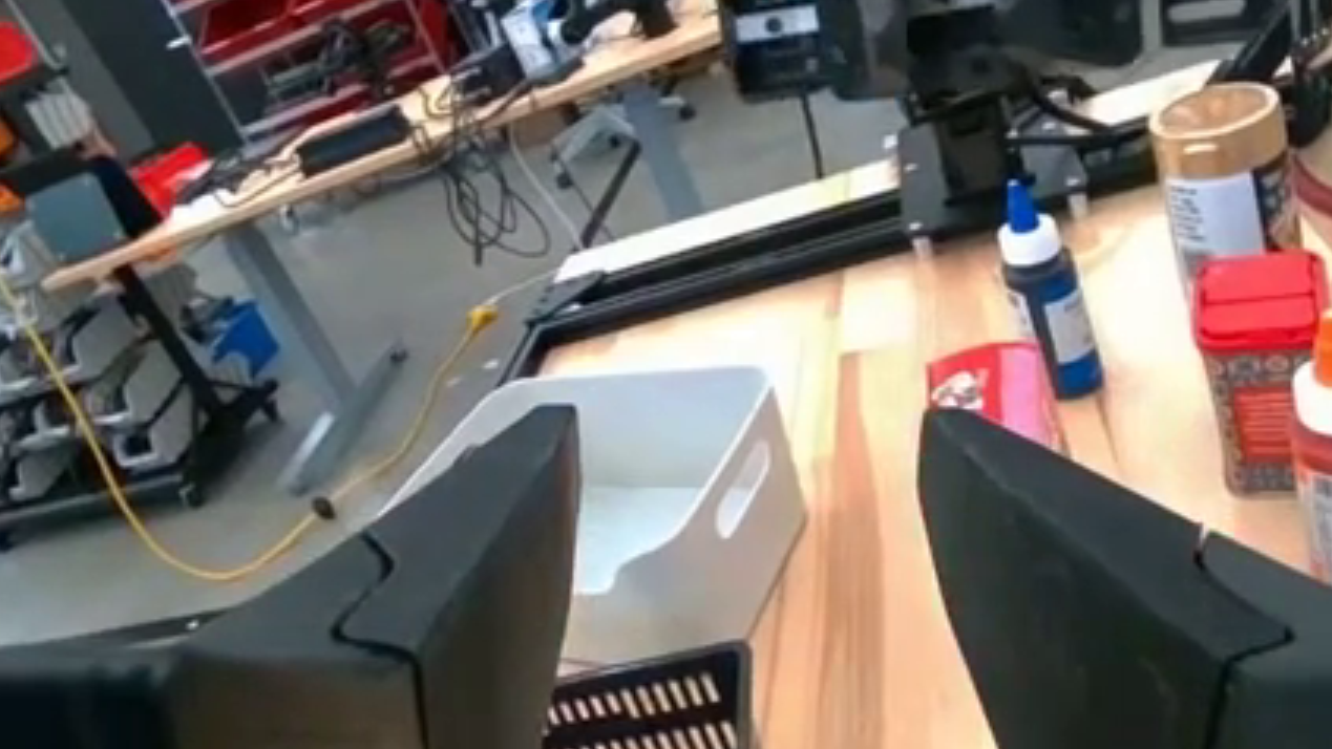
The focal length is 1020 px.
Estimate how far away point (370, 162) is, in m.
2.236
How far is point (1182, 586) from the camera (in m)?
0.066
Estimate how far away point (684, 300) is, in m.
0.795
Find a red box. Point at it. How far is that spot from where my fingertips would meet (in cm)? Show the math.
Where the fingertips would meet: at (758, 461), depth: about 11.0 cm
Red box: at (1261, 294), depth: about 40.8 cm
Forward = object depth - fingertip depth = 40.8 - 11.0 = 29.8 cm
Right of the fingertips: about 23.1 cm
Down from the fingertips: about -1.5 cm
Straight-line distance = sqrt(forward^2 + right^2 + down^2) = sqrt(29.8^2 + 23.1^2 + (-1.5)^2) = 37.7 cm
